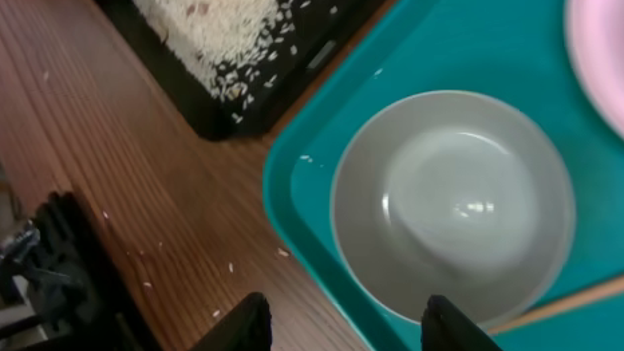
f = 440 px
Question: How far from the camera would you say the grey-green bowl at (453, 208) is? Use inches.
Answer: Roughly 10.1 inches

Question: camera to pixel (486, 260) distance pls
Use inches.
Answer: Roughly 9.7 inches

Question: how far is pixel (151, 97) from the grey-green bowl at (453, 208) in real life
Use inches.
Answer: Roughly 10.3 inches

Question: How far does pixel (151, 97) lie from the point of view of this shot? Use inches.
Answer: Roughly 14.6 inches

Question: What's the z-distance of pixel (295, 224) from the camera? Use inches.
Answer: Roughly 11.7 inches

